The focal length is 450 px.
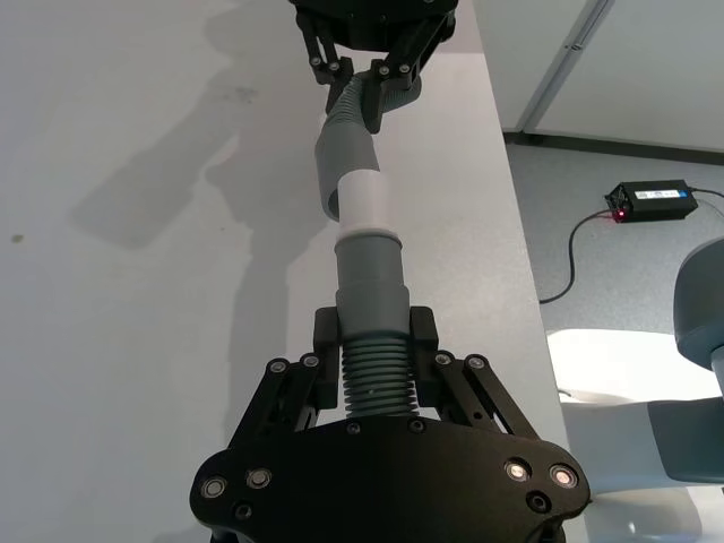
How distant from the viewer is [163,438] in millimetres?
190

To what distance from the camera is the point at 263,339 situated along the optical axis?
0.729ft

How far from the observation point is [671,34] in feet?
2.782

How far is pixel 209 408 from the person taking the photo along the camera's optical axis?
0.657 ft

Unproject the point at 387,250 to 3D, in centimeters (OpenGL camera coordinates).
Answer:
(1.0, 0.8, -16.2)

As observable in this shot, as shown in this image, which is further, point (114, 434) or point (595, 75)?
point (595, 75)

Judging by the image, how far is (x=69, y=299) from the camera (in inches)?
8.46

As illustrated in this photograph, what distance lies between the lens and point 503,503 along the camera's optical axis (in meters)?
0.095

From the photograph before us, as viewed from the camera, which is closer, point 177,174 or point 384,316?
point 384,316

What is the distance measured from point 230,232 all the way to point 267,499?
178 mm

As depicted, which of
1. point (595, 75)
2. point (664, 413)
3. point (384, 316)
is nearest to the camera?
point (384, 316)

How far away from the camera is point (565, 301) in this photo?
3.009 ft

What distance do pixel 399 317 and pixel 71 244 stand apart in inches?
7.16

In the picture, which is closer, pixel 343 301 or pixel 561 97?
pixel 343 301

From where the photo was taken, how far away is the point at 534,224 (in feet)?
3.283

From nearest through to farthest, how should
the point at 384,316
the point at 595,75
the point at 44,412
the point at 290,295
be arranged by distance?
1. the point at 384,316
2. the point at 44,412
3. the point at 290,295
4. the point at 595,75

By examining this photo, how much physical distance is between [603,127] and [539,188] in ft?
0.686

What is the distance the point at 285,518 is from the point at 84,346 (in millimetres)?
159

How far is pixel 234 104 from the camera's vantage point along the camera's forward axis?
0.299m

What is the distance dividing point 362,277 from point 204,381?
3.91 inches

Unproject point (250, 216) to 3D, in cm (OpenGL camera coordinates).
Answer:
(-6.4, 3.3, -25.8)

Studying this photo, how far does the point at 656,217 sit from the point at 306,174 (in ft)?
3.476

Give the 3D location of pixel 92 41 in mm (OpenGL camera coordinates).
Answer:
(-185, 160, -303)
